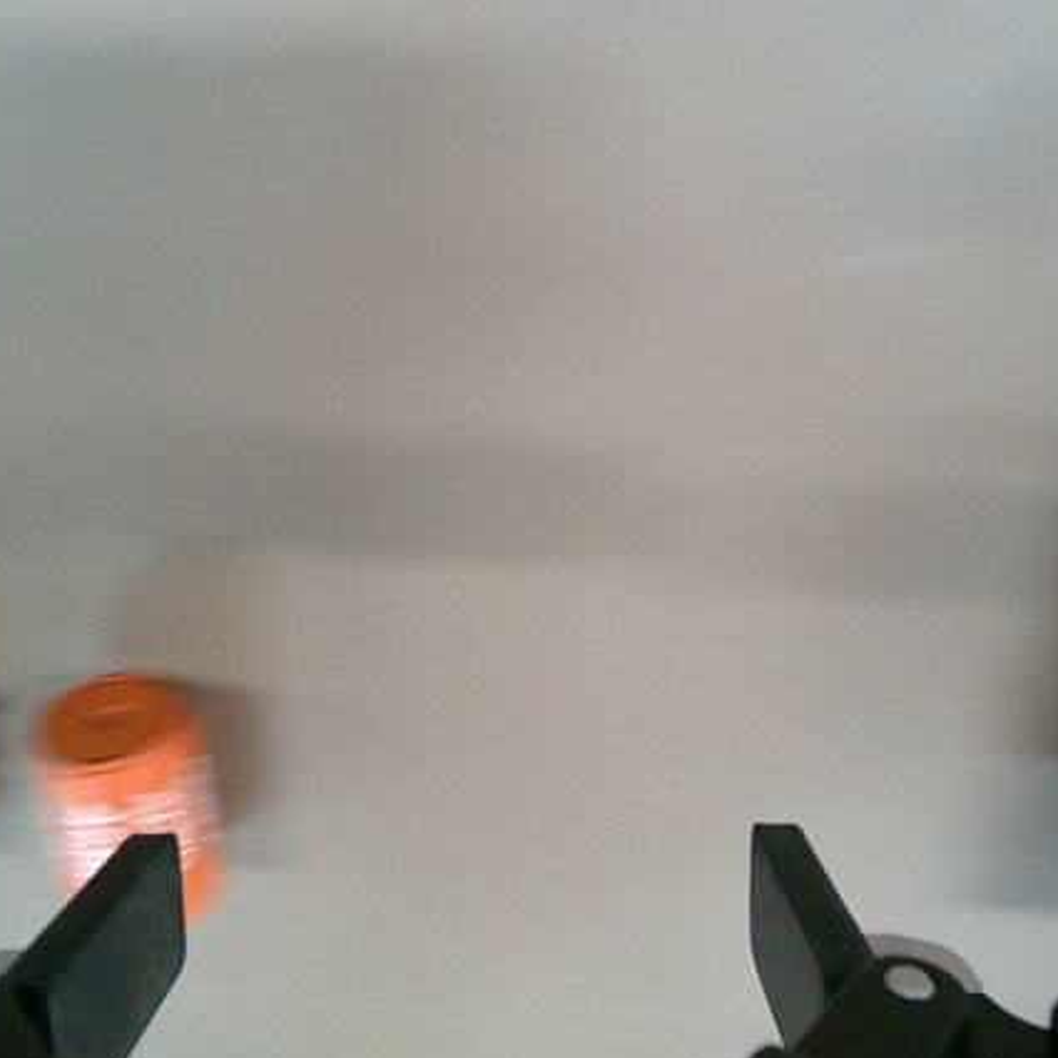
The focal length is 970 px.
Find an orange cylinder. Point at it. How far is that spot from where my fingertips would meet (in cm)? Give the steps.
Where the fingertips would meet: pixel (472, 851), depth ≈ 16.4 cm
Orange cylinder: pixel (130, 790), depth ≈ 29.1 cm
Forward = object depth - fingertip depth = 29.1 - 16.4 = 12.7 cm
Right of the fingertips ≈ -11.2 cm
Down from the fingertips ≈ 3.0 cm
Distance = sqrt(forward^2 + right^2 + down^2) = sqrt(12.7^2 + (-11.2)^2 + 3.0^2) = 17.2 cm
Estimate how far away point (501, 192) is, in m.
0.241
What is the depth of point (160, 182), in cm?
24.5
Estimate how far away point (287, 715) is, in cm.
32.3
